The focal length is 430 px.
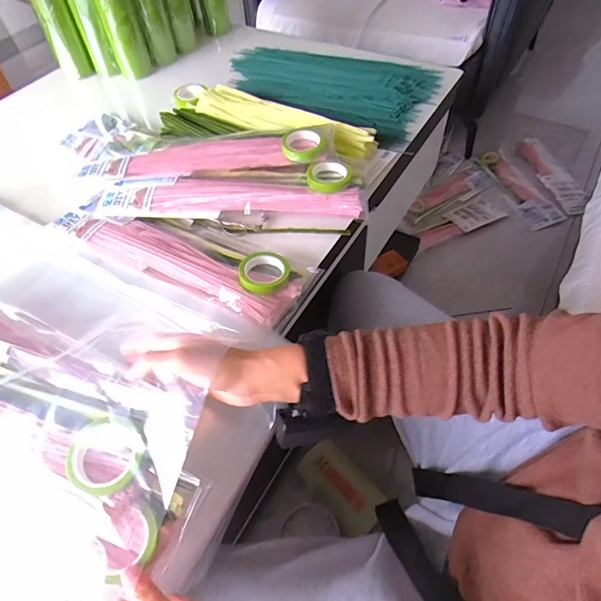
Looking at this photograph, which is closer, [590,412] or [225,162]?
[590,412]

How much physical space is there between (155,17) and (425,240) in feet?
2.924

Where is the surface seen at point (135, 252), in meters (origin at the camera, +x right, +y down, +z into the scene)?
(-0.208, -0.061, 0.542)

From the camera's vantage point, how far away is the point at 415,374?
0.346 metres

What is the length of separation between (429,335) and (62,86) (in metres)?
0.951

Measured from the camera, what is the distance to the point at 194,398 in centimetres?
33.5

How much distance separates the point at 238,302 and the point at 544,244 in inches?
45.73

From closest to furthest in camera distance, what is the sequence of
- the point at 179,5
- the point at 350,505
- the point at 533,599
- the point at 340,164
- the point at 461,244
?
the point at 533,599, the point at 340,164, the point at 350,505, the point at 179,5, the point at 461,244

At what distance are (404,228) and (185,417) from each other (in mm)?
1111

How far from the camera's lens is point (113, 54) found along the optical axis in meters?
0.858

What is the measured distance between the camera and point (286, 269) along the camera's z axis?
51.1 centimetres

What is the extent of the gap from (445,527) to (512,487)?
3.72 inches

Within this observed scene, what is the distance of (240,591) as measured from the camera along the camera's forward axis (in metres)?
0.438

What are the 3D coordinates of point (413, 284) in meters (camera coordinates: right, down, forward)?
(0.317, -0.045, 1.207)

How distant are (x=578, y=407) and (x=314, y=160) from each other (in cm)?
43.4

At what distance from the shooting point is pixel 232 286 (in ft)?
1.627

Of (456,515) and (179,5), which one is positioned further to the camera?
(179,5)

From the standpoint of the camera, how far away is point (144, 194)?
586mm

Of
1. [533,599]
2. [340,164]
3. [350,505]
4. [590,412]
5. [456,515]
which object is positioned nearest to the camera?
[590,412]

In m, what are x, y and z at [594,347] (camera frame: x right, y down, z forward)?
(0.196, 0.031, 0.286)

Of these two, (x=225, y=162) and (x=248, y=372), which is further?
(x=225, y=162)

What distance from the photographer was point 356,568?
1.517 feet

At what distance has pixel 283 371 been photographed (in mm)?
346
